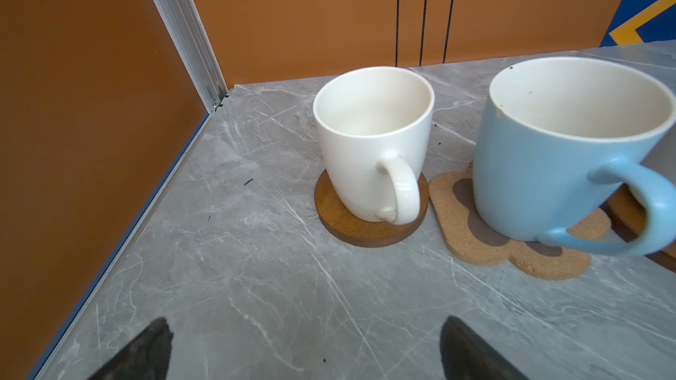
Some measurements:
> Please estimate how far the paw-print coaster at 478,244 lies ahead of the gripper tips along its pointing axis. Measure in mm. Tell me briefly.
112 millimeters along the approach axis.
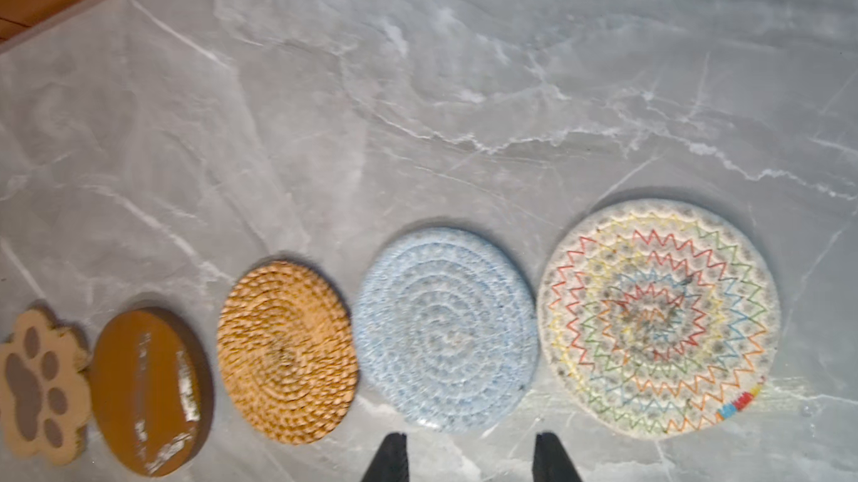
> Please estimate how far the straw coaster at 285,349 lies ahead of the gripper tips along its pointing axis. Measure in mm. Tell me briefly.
140 millimeters along the approach axis.
